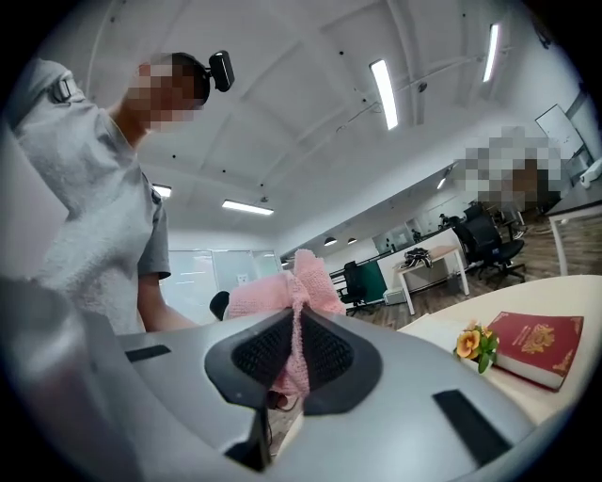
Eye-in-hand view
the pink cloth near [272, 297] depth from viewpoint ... 0.117 m
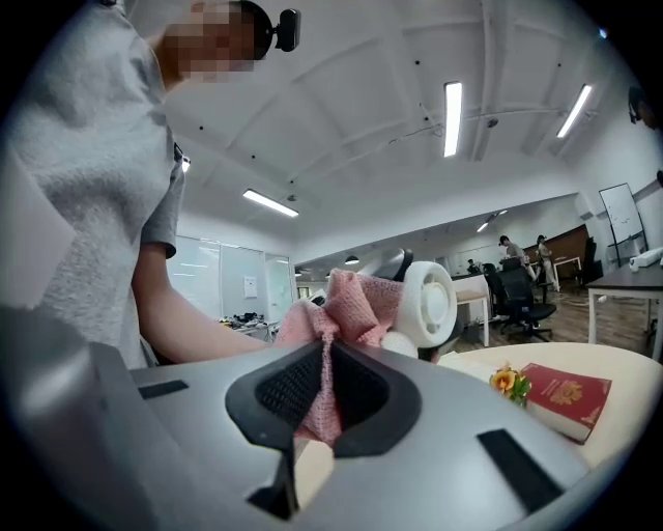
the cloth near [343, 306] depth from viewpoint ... 0.115 m
